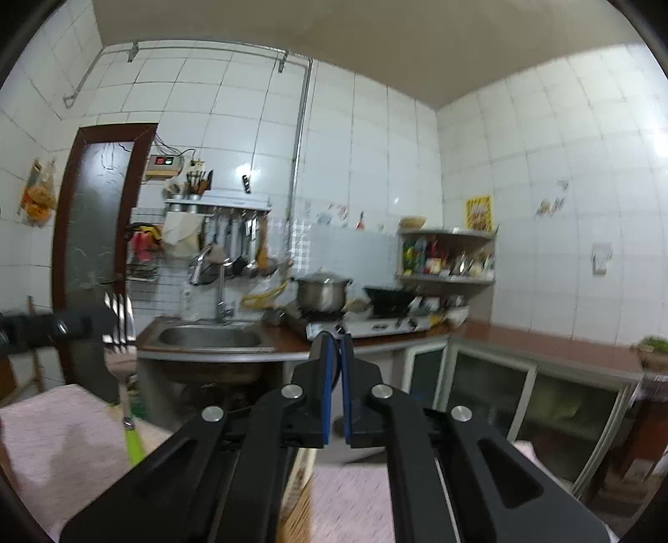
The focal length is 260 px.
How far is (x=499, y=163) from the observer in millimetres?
1516

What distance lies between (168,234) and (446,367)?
62.74 inches

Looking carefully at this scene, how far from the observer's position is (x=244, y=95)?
4.256ft

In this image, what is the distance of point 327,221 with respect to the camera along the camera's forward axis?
1591 mm

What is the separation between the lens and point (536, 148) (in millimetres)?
1210

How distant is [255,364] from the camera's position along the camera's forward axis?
94.5cm

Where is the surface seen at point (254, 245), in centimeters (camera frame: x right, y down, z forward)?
(-41.9, -15.1, 130.5)

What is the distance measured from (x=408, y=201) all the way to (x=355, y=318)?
1132mm

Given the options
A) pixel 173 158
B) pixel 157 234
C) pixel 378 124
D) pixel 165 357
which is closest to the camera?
pixel 165 357

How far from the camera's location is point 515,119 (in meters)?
1.31

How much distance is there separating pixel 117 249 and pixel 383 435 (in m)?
1.57

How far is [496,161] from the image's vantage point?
154.3cm

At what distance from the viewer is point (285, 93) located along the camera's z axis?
4.656 feet

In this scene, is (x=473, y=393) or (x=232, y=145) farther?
(x=232, y=145)

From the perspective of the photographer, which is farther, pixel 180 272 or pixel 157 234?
pixel 180 272

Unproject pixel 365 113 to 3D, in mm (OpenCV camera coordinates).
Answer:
(235, -1241, 1700)

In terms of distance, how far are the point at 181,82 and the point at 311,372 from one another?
1909 mm

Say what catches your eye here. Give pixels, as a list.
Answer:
- fork (119,321)
